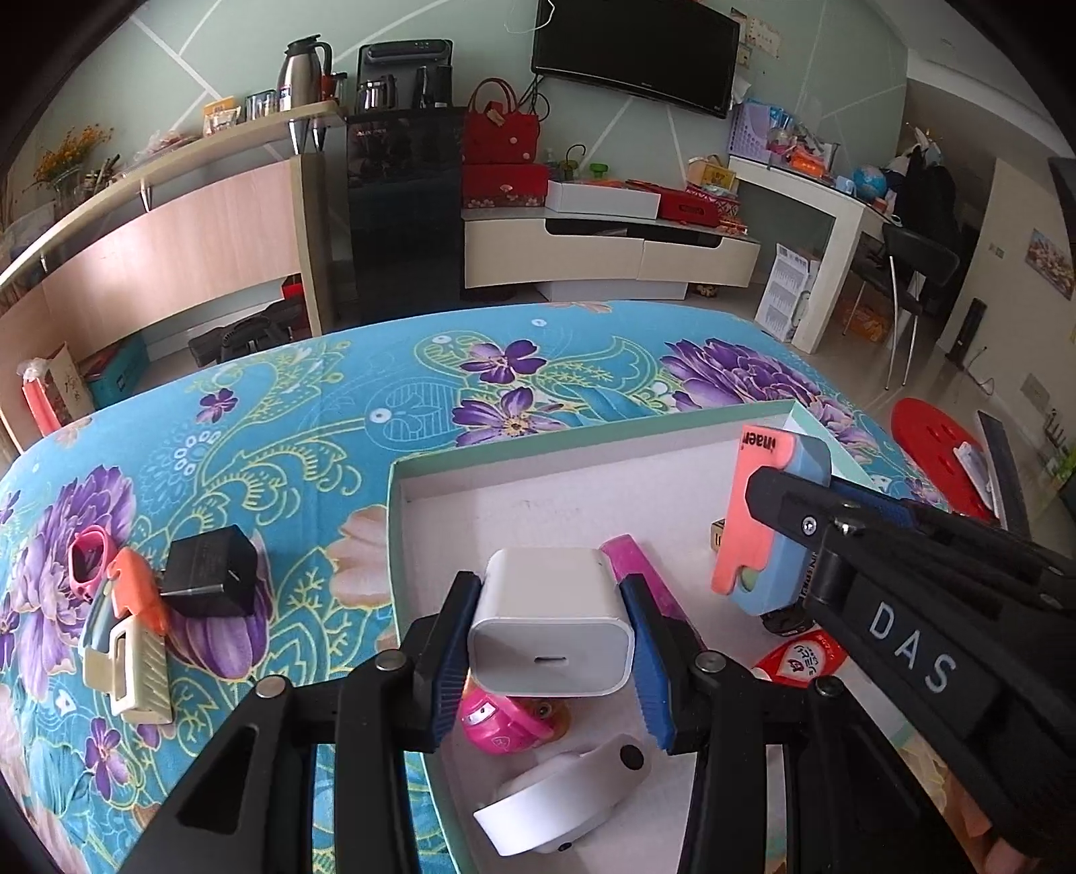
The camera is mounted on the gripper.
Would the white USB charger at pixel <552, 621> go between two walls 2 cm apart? No.
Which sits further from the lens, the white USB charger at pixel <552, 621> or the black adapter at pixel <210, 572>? The more distant is the black adapter.
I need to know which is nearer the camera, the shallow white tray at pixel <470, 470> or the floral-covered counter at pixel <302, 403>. The shallow white tray.
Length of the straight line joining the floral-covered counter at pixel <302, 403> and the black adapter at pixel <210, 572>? 156 mm or so.
